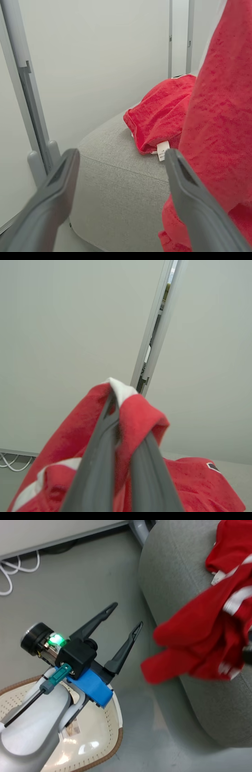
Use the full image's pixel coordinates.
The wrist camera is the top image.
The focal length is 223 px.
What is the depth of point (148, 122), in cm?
41.7
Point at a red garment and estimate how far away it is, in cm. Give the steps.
Location: (160, 114)
Edge pixels: (144, 154), (164, 80)
Apparent size = sqrt((164 - 144)^2 + (154 - 80)^2) = 77 px
True size: about 14.9 cm
Depth = focal length * true size / apparent size = 223 * 14.9 / 77 = 43.2 cm
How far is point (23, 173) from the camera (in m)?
0.68
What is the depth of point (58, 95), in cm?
74.0
